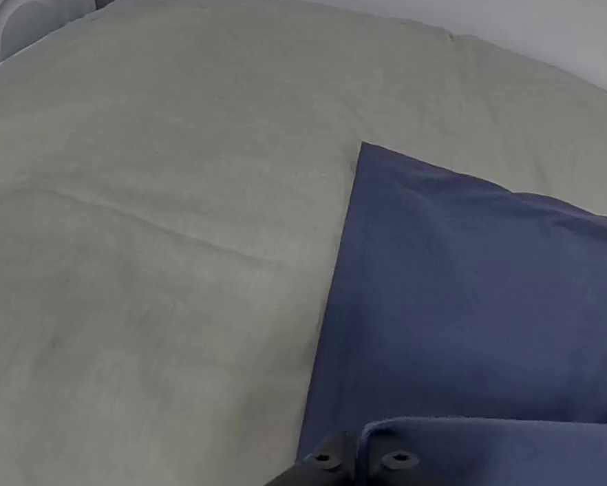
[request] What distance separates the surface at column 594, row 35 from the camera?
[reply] About 70.4cm
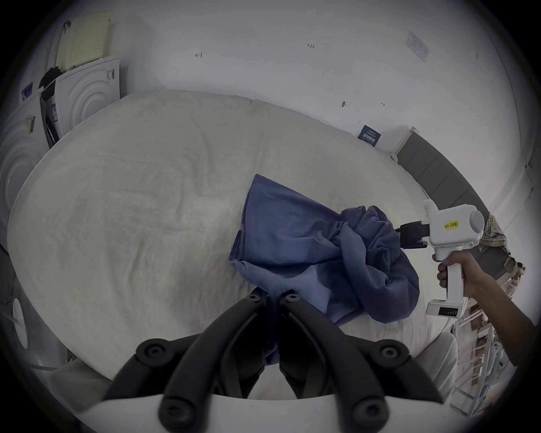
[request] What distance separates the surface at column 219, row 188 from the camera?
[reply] About 27.2cm
